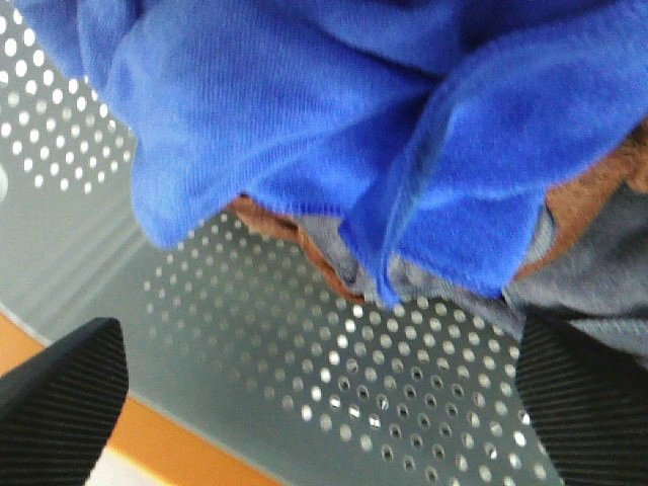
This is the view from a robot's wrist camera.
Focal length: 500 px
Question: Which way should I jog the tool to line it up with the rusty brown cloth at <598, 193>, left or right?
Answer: Right

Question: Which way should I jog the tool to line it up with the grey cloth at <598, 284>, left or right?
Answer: Right

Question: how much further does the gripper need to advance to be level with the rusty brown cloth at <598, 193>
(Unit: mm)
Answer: 71 mm

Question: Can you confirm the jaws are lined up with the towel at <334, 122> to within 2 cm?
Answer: No

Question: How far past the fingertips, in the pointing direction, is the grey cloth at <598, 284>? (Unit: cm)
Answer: 7.6 cm

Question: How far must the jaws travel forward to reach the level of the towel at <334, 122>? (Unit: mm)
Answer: 56 mm

